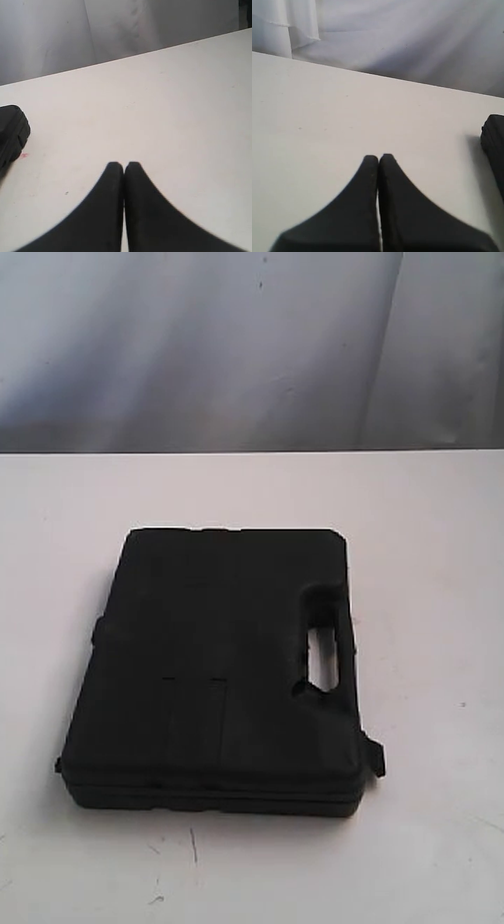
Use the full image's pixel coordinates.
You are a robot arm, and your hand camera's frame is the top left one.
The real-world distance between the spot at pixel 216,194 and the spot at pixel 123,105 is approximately 9.7 in.
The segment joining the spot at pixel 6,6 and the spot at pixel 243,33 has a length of 22.0 in.
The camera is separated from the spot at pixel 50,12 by 28.9 in.
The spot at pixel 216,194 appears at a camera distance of 13.1 in.
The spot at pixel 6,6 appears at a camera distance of 28.3 in.
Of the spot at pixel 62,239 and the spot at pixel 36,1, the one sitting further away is the spot at pixel 36,1.
